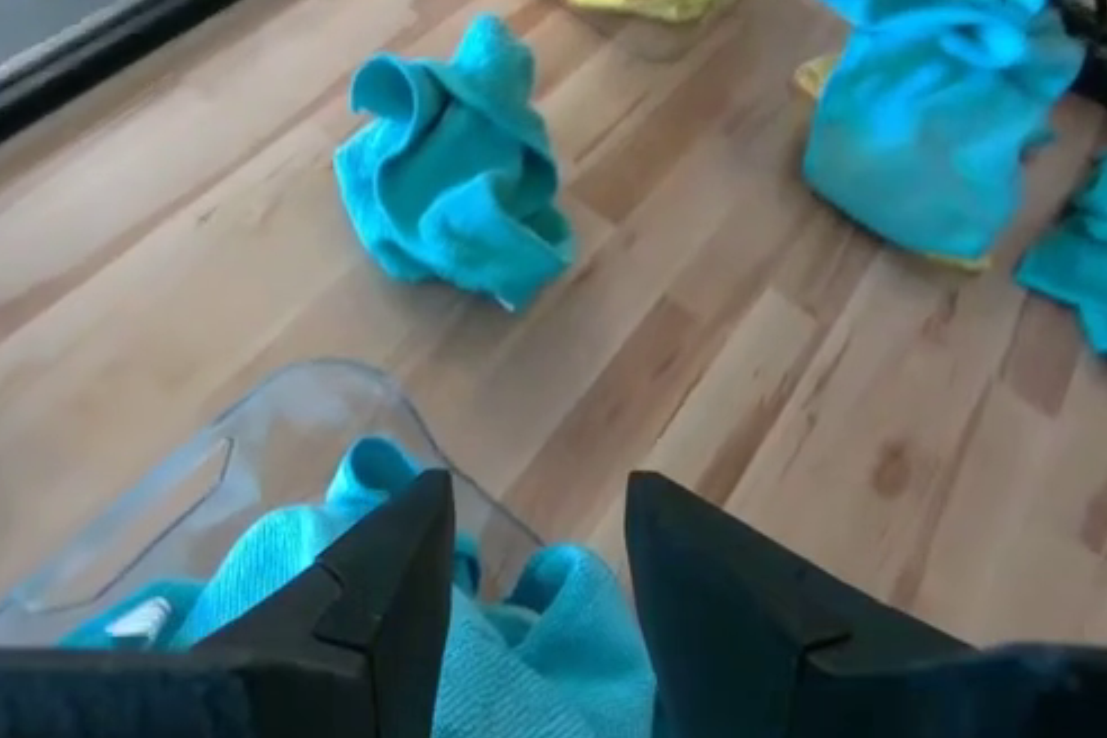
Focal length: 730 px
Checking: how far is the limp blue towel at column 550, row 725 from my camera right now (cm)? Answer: 18.2 centimeters
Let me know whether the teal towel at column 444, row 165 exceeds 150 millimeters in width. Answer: No
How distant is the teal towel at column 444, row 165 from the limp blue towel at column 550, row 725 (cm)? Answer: 25.7 centimeters
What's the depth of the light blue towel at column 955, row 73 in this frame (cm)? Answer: 46.3 centimeters
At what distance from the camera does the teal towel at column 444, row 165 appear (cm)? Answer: 35.0 centimeters
